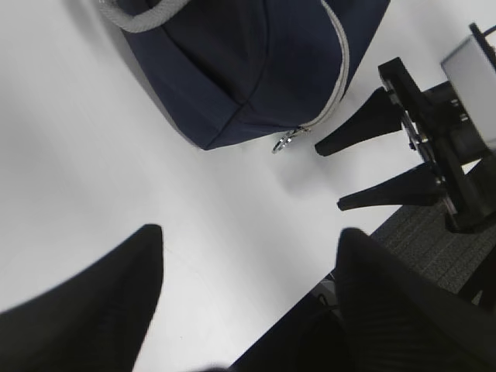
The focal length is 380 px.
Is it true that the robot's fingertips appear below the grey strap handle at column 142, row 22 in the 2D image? Yes
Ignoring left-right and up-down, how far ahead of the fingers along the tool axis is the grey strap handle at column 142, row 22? About 14.5 cm
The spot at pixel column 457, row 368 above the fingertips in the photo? No
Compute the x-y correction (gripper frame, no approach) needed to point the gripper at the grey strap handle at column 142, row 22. Left: 6.7 cm, up: 7.4 cm
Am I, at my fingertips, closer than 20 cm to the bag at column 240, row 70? Yes
